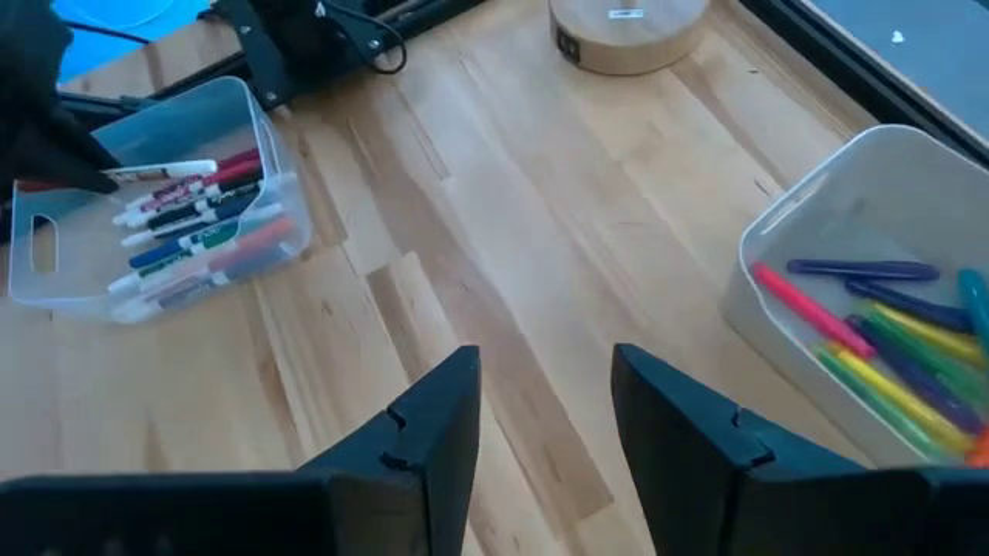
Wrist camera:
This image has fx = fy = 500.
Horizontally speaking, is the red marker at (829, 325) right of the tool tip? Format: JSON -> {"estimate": true}
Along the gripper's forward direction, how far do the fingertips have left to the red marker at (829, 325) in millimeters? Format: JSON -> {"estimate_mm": 191}
